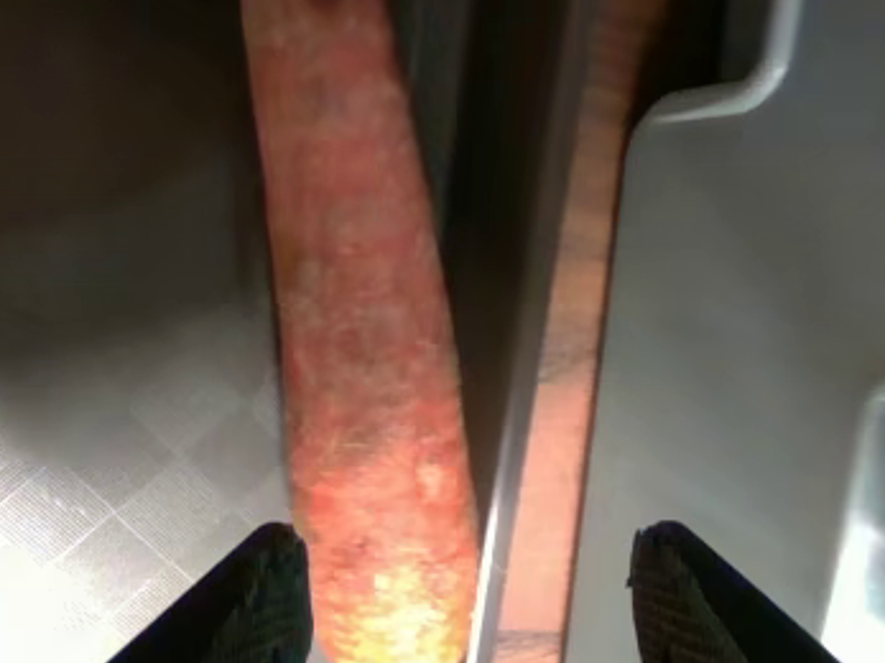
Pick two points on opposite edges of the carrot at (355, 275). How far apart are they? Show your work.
Physical size: about 2.5 cm
Endpoints: (271, 286), (443, 265)
Size in pixels = sqrt((443 - 271)^2 + (286 - 265)^2) = 173 px
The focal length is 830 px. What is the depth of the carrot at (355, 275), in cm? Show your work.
Distance = focal length * physical size / size in pixels = 830 * 2.5 / 173 = 12.0 cm
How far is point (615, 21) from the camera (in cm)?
14.8
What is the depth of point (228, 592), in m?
0.075
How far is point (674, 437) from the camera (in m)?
0.143
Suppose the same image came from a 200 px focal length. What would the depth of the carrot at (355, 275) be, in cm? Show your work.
Distance = focal length * physical size / size in pixels = 200 * 2.5 / 173 = 2.9 cm
